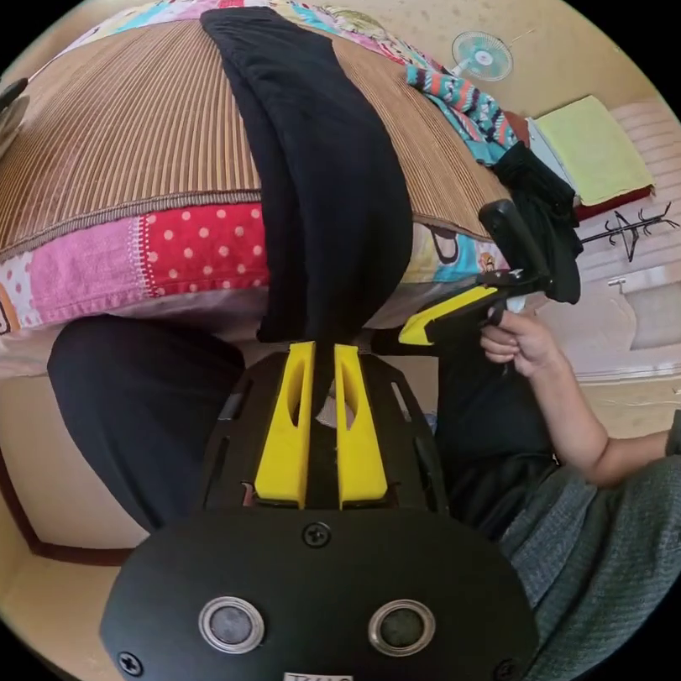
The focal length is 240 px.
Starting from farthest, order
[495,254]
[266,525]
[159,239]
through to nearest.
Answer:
[495,254], [159,239], [266,525]

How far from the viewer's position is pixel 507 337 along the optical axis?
0.22m

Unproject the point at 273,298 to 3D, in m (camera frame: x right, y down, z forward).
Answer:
(-0.076, -0.048, 0.261)

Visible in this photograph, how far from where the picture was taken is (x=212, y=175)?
0.630 ft

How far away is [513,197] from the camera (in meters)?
0.73

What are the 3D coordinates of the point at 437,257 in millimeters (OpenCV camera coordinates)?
(165, -141, 373)

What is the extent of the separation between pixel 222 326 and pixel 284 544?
0.35 meters

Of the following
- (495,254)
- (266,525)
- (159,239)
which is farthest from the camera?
(495,254)

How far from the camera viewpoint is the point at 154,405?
0.532 ft

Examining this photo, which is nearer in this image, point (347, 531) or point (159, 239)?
point (347, 531)

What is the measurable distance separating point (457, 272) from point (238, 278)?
38.2 centimetres

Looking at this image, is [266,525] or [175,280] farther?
[175,280]

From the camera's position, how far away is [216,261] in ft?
0.68

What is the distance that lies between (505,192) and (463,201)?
532 millimetres

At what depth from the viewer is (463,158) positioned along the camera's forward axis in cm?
53.4

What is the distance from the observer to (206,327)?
0.32 m

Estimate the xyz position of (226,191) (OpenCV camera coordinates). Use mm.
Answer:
(-114, -154, 197)

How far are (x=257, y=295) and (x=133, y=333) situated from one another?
152mm

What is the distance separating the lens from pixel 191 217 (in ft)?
0.60

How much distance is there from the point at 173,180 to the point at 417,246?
1.101 ft

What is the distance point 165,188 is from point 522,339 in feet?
1.31

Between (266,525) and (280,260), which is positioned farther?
(280,260)

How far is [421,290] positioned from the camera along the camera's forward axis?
0.42 meters
